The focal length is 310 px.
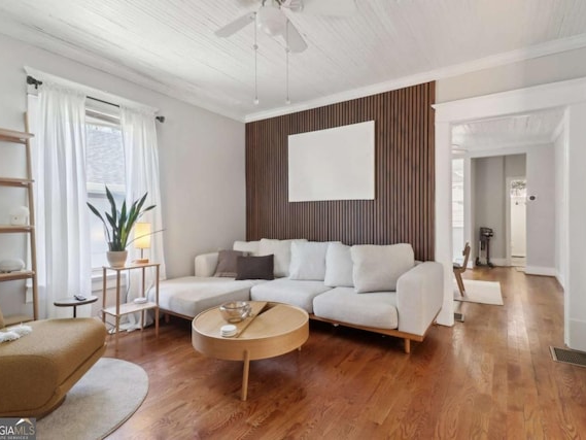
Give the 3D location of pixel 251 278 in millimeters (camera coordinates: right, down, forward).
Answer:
(-502, 722, 3802)

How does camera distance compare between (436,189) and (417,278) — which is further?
(436,189)

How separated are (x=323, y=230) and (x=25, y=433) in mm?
3328

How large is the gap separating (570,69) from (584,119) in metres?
0.48

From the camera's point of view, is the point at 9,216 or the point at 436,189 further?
the point at 436,189

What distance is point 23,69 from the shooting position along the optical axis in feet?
8.95

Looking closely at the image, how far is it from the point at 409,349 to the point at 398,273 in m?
0.74

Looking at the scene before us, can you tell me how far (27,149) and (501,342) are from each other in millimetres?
4499

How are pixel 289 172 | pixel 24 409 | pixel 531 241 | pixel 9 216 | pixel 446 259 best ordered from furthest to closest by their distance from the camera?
1. pixel 531 241
2. pixel 289 172
3. pixel 446 259
4. pixel 9 216
5. pixel 24 409

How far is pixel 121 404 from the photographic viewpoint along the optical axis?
1946 millimetres

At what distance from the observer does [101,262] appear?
337 centimetres

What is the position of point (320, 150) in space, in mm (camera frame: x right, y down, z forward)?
(386, -947, 4215)

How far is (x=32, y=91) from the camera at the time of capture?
9.08ft

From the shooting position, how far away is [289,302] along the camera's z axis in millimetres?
3216

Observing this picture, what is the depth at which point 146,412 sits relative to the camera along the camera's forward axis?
1.88 m

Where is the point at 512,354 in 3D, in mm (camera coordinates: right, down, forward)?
(1851, 1136, 2552)

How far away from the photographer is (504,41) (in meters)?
2.75

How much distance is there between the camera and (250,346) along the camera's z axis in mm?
2017

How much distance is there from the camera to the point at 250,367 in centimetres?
243

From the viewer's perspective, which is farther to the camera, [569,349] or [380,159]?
[380,159]

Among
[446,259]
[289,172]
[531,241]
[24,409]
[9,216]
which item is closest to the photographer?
[24,409]

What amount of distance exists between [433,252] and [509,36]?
2.14 m

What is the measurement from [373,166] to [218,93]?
223 centimetres
